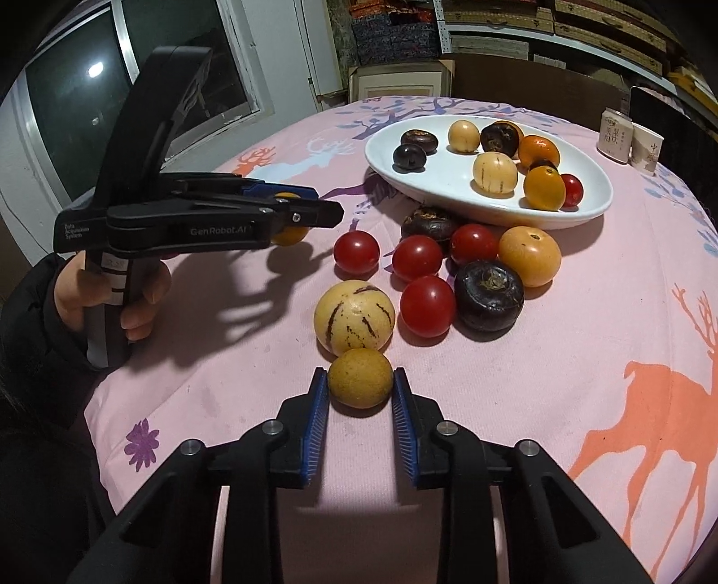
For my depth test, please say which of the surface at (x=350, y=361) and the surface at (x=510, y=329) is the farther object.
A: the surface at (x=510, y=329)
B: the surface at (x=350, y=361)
A
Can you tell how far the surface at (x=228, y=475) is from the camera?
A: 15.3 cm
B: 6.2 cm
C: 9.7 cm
B
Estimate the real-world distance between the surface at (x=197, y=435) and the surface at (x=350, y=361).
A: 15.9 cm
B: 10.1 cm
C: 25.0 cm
B
